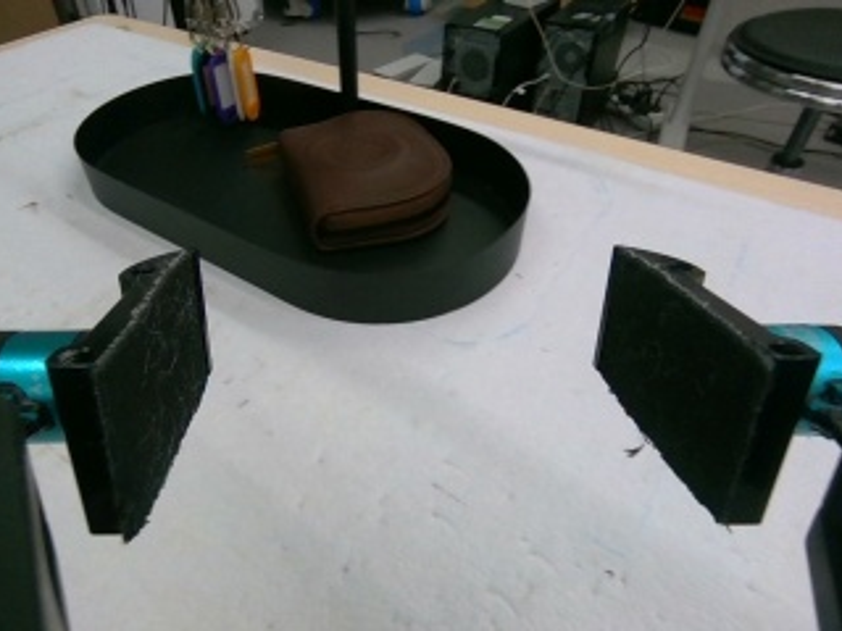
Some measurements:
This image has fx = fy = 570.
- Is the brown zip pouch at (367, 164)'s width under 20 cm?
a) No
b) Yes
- b) Yes
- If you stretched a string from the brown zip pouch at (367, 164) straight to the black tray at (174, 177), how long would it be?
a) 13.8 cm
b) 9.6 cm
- a) 13.8 cm
